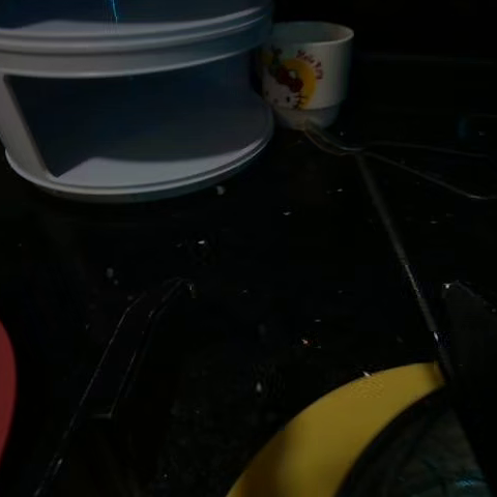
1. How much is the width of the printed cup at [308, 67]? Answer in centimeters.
7.9 cm
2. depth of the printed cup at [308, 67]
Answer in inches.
14.1 in
